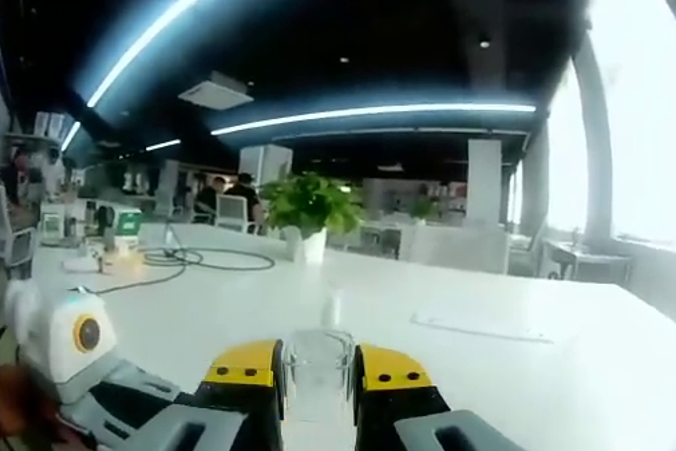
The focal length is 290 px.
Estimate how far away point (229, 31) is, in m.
2.436
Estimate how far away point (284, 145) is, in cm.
534.5
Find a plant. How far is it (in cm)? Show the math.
Position in the image: (311, 202)
Edges: (270, 209), (352, 200)
Size in the image = √((352 - 270)² + (209 - 200)²) = 82 px
Physical size ≈ 27.8 cm
Depth = focal length · physical size / size in the image = 290 · 27.8 / 82 = 98.3 cm
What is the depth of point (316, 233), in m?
0.967
